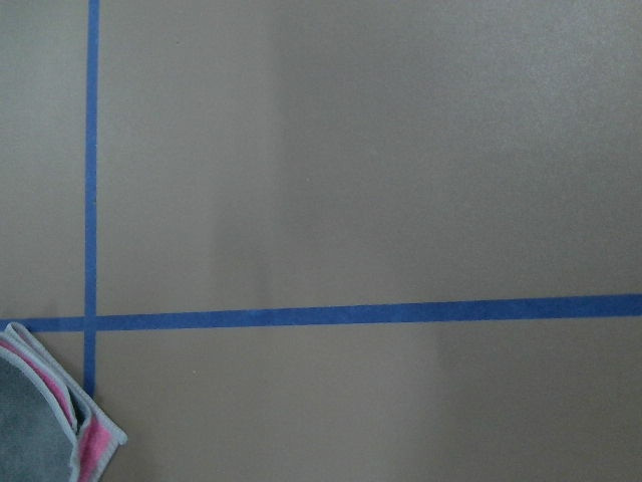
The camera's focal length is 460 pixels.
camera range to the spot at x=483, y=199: 23.9 centimeters.
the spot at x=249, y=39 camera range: 29.6 centimeters.
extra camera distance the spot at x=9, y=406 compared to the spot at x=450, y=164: 7.2 centimeters.
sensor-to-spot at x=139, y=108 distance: 32.0 centimeters.
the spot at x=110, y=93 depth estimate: 33.0 centimeters.
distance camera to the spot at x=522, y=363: 22.5 centimeters.
